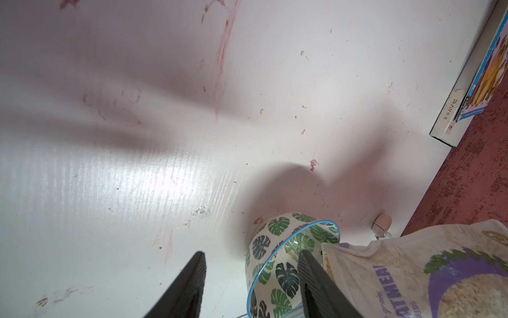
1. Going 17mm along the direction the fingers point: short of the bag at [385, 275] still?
yes
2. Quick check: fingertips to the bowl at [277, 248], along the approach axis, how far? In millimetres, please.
41mm
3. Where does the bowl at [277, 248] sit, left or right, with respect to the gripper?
right
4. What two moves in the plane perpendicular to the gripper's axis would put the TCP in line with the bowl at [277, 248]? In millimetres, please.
right: 22mm, down: 45mm
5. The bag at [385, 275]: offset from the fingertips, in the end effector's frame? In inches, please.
right: 4.9in, down: 3.0in, forward: 1.5in
